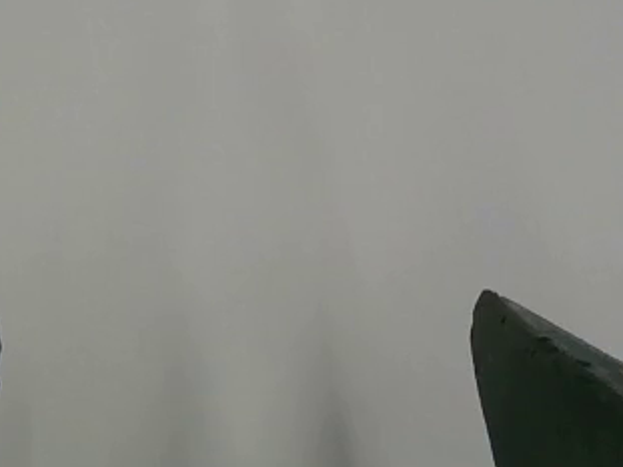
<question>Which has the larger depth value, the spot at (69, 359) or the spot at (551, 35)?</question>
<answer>The spot at (551, 35).</answer>
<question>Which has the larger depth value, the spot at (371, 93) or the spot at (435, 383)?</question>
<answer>The spot at (371, 93).</answer>
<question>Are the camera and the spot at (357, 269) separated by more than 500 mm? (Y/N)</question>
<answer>N.</answer>
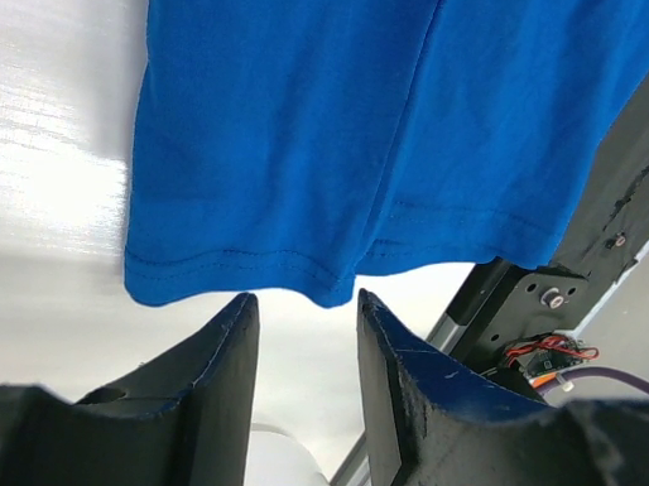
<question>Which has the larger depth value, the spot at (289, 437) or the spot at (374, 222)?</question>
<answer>The spot at (289, 437).</answer>
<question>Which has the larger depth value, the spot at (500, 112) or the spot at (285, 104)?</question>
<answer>The spot at (500, 112).</answer>
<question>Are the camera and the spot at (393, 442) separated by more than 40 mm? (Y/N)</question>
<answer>Y.</answer>
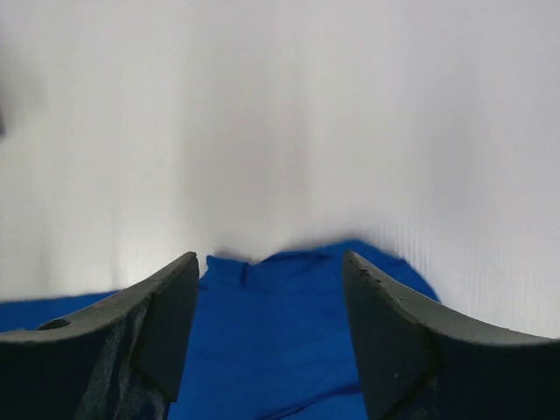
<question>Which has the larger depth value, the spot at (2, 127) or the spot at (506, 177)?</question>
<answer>The spot at (2, 127).</answer>
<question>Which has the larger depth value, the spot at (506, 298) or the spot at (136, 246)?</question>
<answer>The spot at (136, 246).</answer>
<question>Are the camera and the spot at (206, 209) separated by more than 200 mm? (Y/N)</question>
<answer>Y.</answer>
